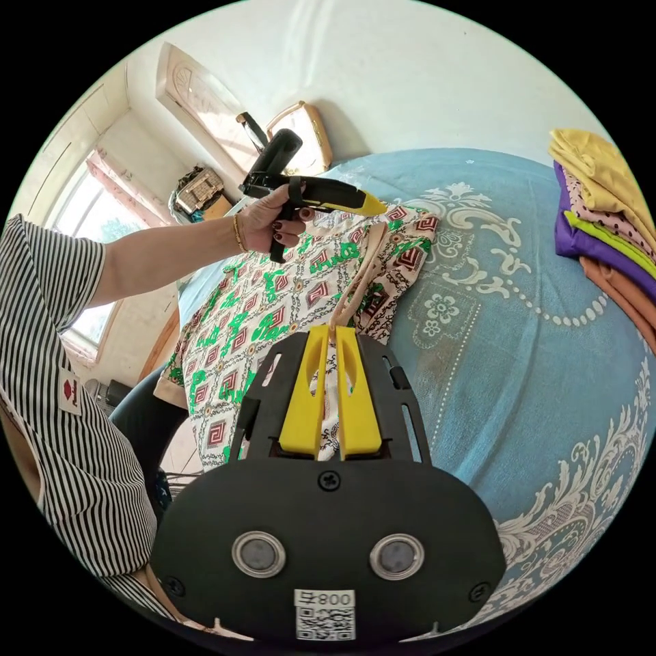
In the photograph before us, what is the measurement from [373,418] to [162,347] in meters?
3.951

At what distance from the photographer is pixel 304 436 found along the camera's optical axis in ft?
0.202

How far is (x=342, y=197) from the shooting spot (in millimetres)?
190

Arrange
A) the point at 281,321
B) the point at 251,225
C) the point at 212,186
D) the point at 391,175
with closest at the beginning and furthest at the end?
the point at 251,225
the point at 281,321
the point at 391,175
the point at 212,186

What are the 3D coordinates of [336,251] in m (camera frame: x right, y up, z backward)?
(0.017, 0.144, -0.322)

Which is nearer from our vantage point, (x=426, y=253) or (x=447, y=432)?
(x=447, y=432)

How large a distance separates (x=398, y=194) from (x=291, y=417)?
441 mm

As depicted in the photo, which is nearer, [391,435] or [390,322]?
[391,435]

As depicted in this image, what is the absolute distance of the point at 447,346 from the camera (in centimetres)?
16.2

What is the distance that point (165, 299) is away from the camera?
8.017 ft

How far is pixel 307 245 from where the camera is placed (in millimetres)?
380

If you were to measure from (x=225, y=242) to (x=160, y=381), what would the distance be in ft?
1.363

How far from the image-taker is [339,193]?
0.187 metres

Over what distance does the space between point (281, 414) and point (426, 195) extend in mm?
423

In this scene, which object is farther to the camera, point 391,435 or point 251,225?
point 251,225

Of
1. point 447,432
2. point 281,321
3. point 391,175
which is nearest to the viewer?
point 447,432

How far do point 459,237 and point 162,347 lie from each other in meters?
3.994

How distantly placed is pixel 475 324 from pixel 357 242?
229 millimetres

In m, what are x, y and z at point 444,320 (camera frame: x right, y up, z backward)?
(0.121, 0.014, -0.176)

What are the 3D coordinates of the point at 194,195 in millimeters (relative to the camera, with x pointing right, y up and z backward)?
(-1412, 1466, -1420)

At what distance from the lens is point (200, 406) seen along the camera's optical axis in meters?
0.292

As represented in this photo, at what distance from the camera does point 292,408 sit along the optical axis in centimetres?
7.0

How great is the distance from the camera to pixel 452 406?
13.5 cm
